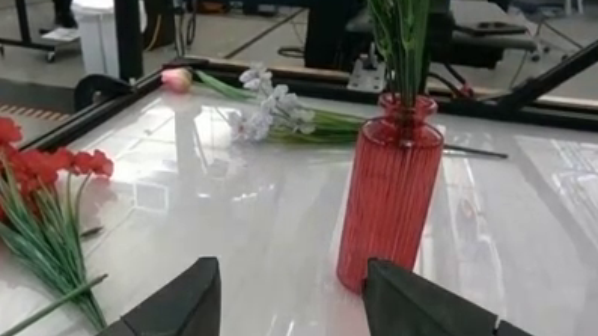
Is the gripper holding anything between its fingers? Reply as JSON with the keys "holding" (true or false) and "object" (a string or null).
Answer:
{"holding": false, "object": null}
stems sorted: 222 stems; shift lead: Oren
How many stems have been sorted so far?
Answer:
222 stems
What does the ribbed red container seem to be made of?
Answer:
It seems to be made of see-through red glass or plastic.
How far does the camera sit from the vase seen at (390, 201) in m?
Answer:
0.32 m
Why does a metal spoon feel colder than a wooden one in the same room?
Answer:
Metal conducts heat away from your hand faster than wood does.
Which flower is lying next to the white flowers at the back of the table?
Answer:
The pink tulip
